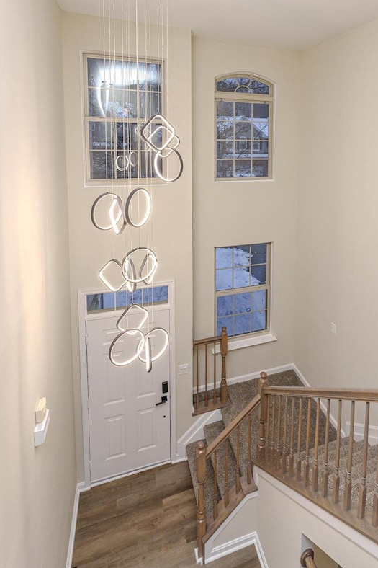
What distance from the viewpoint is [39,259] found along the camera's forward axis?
125 inches

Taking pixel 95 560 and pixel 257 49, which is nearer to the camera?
pixel 95 560

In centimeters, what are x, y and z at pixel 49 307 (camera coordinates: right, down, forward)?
(-114, 19, 364)

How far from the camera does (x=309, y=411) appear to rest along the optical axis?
3.46 meters

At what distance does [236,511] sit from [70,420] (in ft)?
6.77

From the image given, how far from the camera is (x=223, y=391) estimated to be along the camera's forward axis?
6155mm

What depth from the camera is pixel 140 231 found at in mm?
5214

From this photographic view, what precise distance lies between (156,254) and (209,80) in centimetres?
229

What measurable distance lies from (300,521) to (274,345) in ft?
10.7

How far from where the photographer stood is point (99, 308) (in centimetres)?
529

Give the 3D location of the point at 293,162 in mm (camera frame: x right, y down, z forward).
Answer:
(1478, -1709, 6282)

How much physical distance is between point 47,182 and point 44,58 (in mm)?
965

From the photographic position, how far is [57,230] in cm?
412

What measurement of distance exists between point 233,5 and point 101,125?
5.93 feet

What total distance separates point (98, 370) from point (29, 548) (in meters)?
2.78

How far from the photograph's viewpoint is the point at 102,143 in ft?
16.7

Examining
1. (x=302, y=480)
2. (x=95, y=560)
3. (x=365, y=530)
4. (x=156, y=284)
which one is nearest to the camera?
(x=365, y=530)

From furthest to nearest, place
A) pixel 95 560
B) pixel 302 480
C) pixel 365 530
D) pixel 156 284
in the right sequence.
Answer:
1. pixel 156 284
2. pixel 95 560
3. pixel 302 480
4. pixel 365 530

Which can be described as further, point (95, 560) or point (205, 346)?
point (205, 346)

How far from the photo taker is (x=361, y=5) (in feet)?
13.9

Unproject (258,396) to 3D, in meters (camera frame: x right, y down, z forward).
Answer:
(0.70, 1.13, 4.34)

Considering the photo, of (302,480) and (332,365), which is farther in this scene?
(332,365)

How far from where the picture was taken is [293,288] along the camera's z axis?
661 cm
